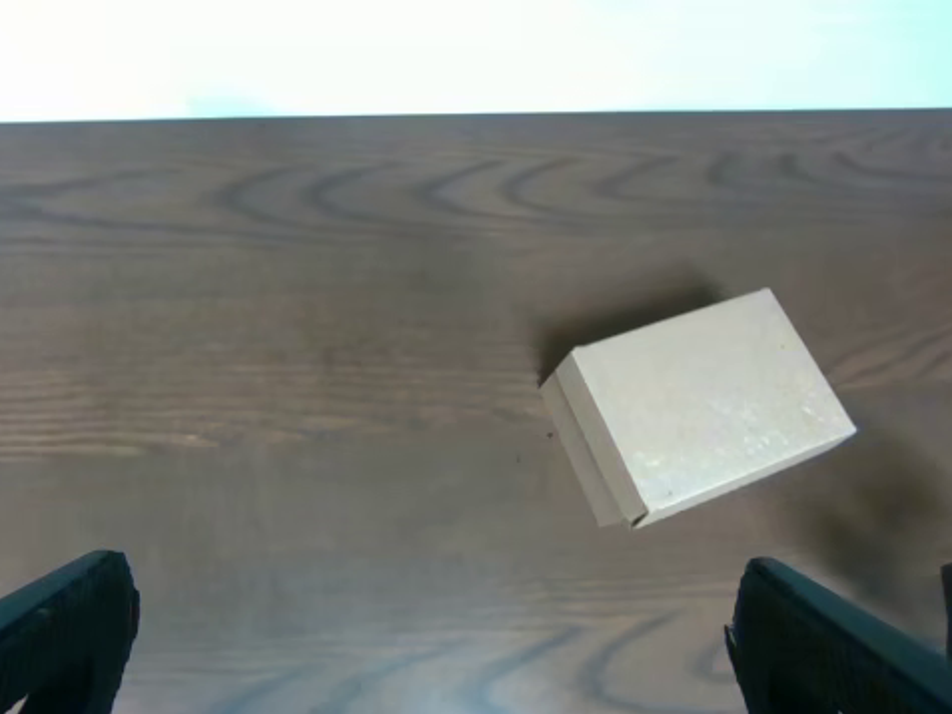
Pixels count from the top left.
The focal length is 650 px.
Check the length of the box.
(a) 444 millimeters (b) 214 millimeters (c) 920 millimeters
(b) 214 millimeters
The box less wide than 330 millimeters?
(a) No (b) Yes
(b) Yes
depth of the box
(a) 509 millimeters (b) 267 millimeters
(a) 509 millimeters
